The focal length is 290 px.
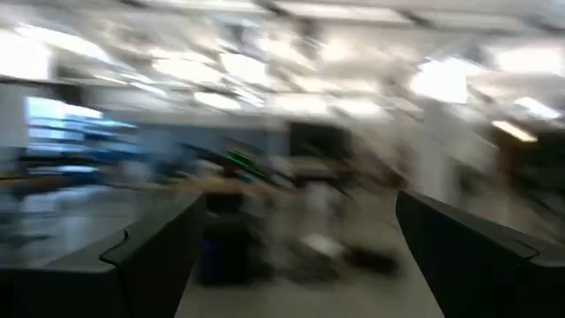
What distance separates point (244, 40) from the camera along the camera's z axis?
357.7 centimetres

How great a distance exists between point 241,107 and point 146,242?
3933mm

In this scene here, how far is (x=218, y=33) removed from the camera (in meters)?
3.592

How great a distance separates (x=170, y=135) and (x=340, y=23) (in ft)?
8.491

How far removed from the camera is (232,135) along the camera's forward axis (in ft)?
12.918

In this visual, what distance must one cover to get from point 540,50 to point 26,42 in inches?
236.81

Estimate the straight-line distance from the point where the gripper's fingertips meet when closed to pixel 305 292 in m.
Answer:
2.277

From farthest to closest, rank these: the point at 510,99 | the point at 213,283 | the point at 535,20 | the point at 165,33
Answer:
1. the point at 165,33
2. the point at 510,99
3. the point at 535,20
4. the point at 213,283

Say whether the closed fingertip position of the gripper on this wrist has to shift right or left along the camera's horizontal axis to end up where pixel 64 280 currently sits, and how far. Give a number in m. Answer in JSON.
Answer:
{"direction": "left", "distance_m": 0.045}

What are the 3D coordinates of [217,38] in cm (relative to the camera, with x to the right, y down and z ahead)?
(-80.5, -150.7, 361.6)

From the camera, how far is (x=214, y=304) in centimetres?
199.6

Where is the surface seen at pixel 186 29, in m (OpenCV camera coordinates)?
(-1.183, -1.601, 3.568)

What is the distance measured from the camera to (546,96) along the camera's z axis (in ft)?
10.366

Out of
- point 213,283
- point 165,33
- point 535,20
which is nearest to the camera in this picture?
point 213,283

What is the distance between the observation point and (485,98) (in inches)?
128.82

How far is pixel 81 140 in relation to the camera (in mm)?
3718

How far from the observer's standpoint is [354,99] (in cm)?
364.8

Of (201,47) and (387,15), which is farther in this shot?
(201,47)

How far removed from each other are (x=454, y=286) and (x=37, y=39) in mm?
4986

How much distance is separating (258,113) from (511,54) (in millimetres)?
3010

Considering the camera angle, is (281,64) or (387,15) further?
(281,64)

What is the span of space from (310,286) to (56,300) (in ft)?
7.928

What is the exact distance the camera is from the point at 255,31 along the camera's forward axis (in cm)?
350.2

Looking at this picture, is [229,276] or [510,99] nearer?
[229,276]

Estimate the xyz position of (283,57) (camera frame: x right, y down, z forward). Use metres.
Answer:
(0.035, -1.261, 3.627)

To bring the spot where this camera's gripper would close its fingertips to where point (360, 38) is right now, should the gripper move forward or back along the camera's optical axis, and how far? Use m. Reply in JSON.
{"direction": "forward", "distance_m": 3.193}

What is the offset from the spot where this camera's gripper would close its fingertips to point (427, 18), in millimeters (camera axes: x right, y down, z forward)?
(1493, -1436, 2794)
